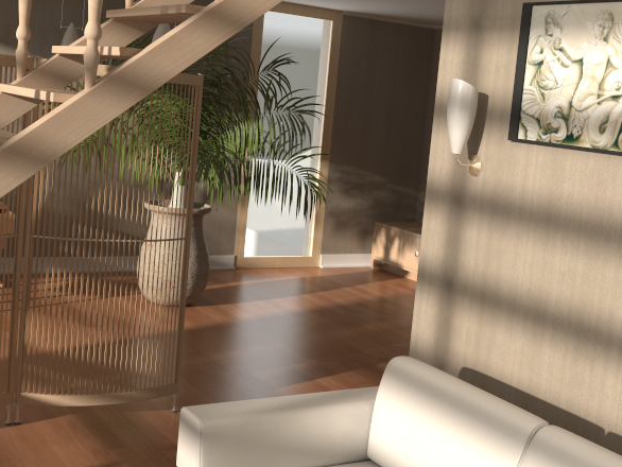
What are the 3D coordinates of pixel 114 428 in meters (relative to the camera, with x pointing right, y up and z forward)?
(-0.90, -0.89, 4.43)

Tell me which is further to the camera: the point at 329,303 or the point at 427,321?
the point at 329,303

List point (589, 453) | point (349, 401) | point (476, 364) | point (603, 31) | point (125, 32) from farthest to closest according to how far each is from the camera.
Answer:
point (125, 32)
point (476, 364)
point (349, 401)
point (603, 31)
point (589, 453)

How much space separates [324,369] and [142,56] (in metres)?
2.92

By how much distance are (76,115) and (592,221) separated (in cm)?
169

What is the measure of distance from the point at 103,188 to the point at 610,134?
557 centimetres

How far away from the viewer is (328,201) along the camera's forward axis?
8.89m

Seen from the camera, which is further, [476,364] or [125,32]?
[125,32]

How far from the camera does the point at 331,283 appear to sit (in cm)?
820

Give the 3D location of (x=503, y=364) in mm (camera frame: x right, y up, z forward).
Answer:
(694, -473, 3370)

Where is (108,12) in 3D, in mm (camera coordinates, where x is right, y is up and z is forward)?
(-833, 915, 3931)

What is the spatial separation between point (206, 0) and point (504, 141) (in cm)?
513

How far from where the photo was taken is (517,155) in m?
3.30

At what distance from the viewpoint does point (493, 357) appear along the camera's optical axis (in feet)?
11.2

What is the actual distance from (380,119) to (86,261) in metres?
3.06

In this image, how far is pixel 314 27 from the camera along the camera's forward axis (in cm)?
852

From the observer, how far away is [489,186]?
3435 mm

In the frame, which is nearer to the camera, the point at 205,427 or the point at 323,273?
the point at 205,427

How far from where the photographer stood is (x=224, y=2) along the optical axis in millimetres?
3218

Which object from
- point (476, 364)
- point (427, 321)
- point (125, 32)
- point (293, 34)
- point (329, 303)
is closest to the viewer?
point (476, 364)

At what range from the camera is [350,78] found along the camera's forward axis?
879 cm

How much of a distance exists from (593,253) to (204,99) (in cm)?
434

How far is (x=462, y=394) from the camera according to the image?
291 centimetres
